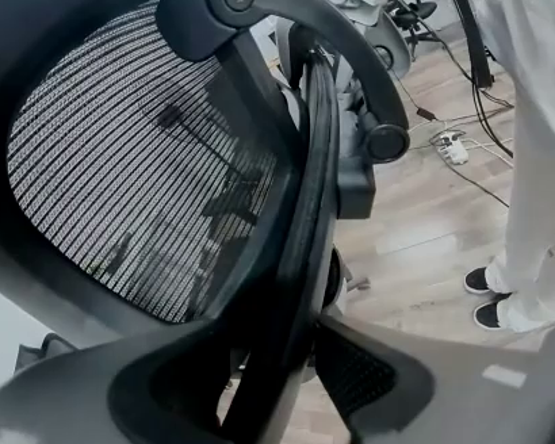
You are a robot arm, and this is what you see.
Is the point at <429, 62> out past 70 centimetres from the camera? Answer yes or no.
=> yes
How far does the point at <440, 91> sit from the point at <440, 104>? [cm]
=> 19.2 centimetres
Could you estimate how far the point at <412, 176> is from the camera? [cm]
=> 98.2 centimetres
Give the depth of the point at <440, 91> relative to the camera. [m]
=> 1.117 metres
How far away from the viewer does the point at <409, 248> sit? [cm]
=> 82.3 centimetres
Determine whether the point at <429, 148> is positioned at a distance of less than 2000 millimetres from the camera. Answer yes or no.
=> yes
